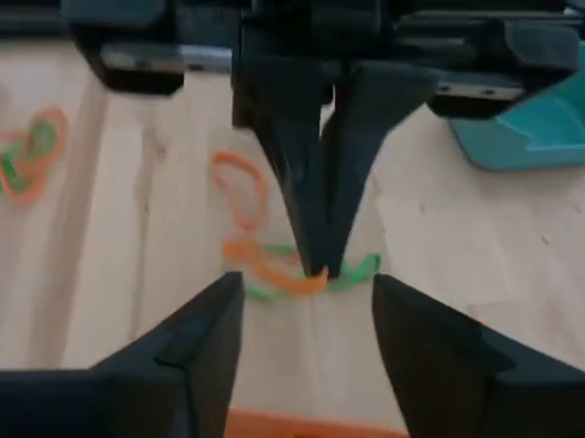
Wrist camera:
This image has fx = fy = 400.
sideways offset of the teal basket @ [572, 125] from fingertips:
Right 28.2 cm
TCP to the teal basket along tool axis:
29.7 cm
